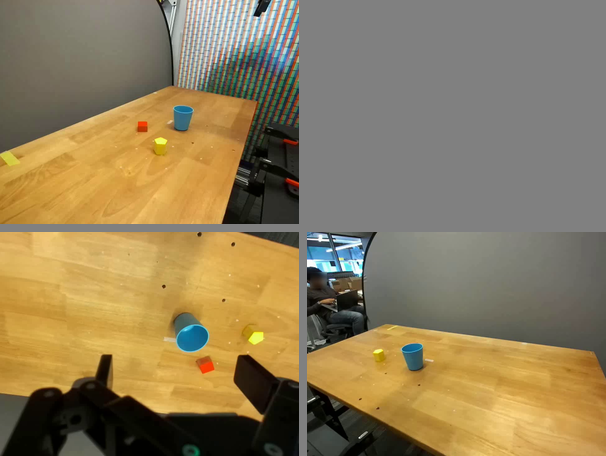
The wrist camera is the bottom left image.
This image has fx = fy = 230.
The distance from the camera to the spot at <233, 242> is 536 mm.
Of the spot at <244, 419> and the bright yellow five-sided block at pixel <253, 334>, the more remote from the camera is the bright yellow five-sided block at pixel <253, 334>.
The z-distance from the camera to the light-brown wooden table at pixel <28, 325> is 605 mm.
